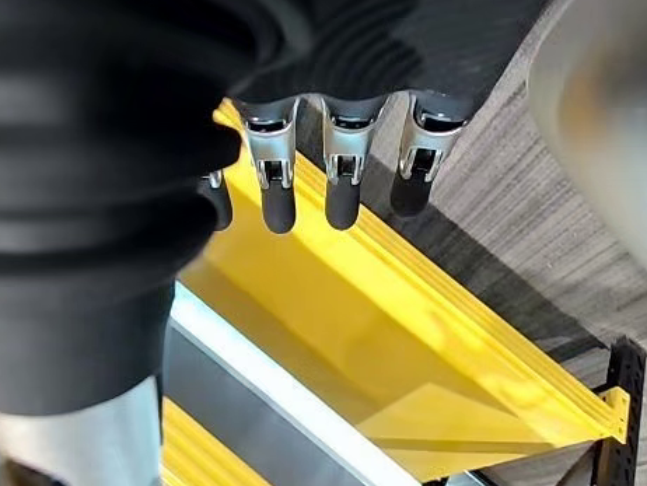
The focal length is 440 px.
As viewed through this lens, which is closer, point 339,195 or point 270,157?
point 270,157

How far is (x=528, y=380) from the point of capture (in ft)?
1.670

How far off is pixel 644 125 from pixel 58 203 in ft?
0.448

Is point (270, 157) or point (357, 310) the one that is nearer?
point (270, 157)

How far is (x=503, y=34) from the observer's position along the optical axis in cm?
8.5

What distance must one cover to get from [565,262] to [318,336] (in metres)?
0.367

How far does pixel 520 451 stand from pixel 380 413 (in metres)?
0.220

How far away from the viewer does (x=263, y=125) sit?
14.3cm

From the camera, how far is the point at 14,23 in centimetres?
4.0

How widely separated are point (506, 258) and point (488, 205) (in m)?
0.089

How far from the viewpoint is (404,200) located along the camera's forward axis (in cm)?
17.2

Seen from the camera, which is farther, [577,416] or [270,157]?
[577,416]

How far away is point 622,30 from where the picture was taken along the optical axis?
0.128 meters

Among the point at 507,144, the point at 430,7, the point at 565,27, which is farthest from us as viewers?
the point at 507,144

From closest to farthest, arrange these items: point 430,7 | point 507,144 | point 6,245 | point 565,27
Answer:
point 6,245, point 430,7, point 565,27, point 507,144

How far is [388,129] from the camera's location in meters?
0.654

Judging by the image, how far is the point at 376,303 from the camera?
1.896 feet

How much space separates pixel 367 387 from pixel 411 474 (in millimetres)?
221

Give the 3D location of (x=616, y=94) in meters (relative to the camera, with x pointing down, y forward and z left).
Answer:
(-0.041, 0.128, -0.081)

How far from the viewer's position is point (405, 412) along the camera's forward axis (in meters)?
0.679

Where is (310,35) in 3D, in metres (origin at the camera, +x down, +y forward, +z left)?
(-0.032, 0.073, 0.002)

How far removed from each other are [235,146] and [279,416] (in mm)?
1015

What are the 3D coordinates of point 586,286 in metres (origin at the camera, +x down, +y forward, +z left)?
(0.061, 0.613, -0.360)
